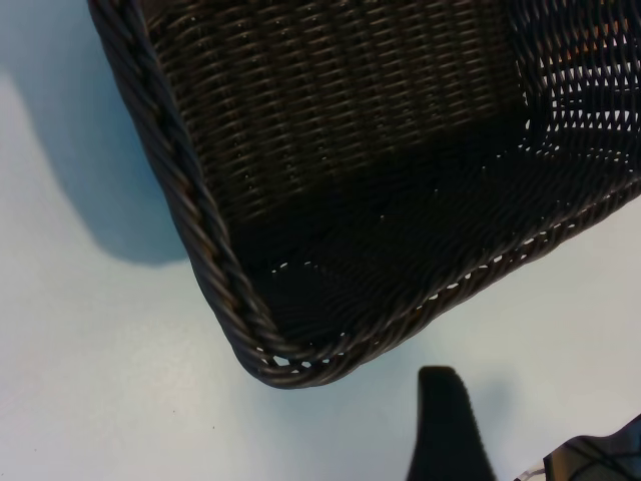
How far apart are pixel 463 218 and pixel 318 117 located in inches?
4.10

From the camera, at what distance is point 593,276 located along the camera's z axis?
454 mm

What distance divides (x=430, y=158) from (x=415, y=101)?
0.040 metres

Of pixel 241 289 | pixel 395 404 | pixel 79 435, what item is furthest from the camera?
pixel 395 404

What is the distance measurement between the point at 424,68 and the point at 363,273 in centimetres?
15.9

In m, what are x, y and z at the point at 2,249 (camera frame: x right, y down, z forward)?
(-0.150, 0.010, 0.242)

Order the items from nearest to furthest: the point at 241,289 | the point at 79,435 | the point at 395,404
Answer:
the point at 241,289
the point at 79,435
the point at 395,404

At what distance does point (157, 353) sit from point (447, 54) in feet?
0.876

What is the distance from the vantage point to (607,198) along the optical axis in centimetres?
30.1

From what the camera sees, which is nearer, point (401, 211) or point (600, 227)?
point (401, 211)

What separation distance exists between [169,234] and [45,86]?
92 millimetres

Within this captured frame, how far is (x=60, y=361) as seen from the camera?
261 mm

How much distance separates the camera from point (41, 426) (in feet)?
0.853

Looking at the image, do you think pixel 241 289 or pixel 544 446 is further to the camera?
pixel 544 446

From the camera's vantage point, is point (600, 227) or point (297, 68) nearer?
point (297, 68)

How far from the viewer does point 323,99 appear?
1.028 ft

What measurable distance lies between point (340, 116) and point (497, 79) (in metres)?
0.138

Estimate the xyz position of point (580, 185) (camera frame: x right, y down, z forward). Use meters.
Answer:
(0.150, -0.025, 0.310)

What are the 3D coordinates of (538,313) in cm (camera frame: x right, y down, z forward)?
(17.1, 6.9, 42.3)

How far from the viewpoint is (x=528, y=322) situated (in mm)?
418

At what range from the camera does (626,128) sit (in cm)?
34.4

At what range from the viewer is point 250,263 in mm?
299

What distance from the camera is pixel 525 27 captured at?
1.252 feet
